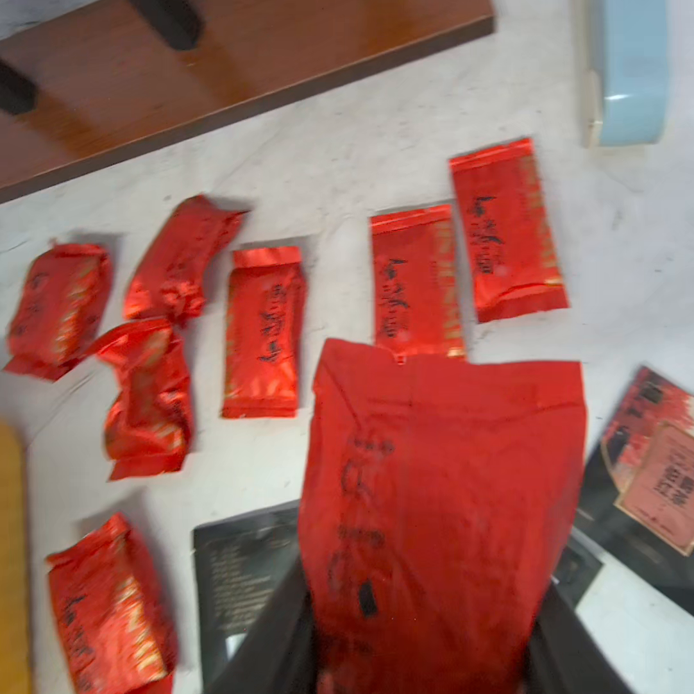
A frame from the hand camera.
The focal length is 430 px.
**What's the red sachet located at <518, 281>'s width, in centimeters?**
The span of the red sachet located at <518, 281> from edge to edge is 4.8 centimeters.

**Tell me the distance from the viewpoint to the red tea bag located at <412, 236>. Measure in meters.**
The camera is separated from the red tea bag located at <412, 236> by 0.277 meters.

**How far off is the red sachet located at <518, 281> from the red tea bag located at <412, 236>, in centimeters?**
The Euclidean distance from the red tea bag located at <412, 236> to the red sachet located at <518, 281> measures 7.2 centimeters.

